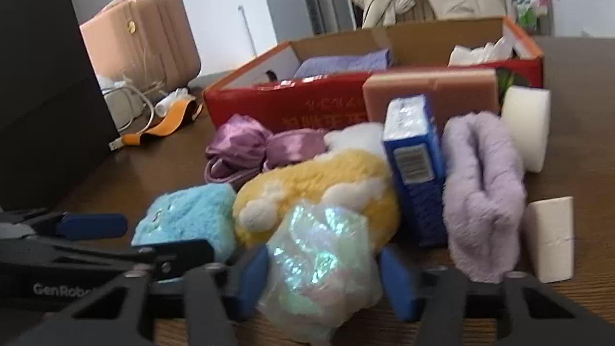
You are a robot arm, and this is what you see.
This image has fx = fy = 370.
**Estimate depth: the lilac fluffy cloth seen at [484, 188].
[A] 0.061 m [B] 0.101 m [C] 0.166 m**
[C] 0.166 m

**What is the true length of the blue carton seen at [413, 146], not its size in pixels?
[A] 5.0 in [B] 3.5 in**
[B] 3.5 in

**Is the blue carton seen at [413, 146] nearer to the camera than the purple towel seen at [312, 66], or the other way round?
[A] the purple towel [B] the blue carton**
[B] the blue carton

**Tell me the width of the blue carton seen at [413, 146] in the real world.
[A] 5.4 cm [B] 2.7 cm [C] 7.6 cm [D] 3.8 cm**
[B] 2.7 cm

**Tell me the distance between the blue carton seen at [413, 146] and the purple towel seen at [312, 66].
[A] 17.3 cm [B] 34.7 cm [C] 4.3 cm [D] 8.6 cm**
[B] 34.7 cm

